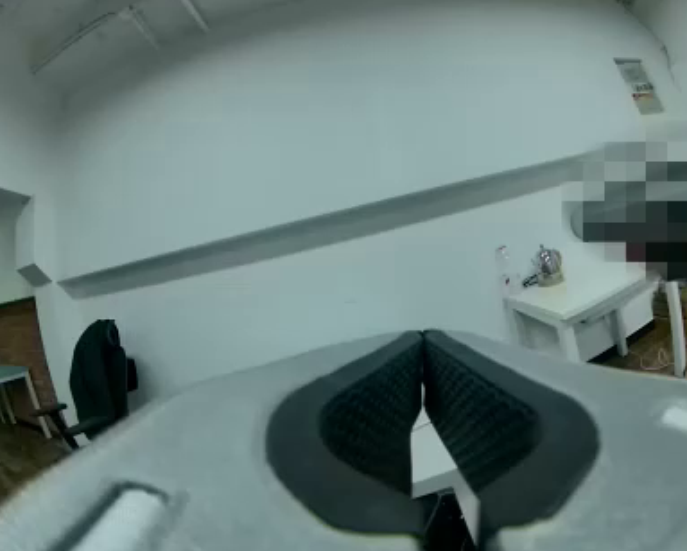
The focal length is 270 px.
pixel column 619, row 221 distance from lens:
10 centimetres.
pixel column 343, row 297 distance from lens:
158 centimetres.
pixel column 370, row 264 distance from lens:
153 centimetres.
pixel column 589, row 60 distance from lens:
100 centimetres.
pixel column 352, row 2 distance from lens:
128 centimetres.
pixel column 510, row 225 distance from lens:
137 centimetres.
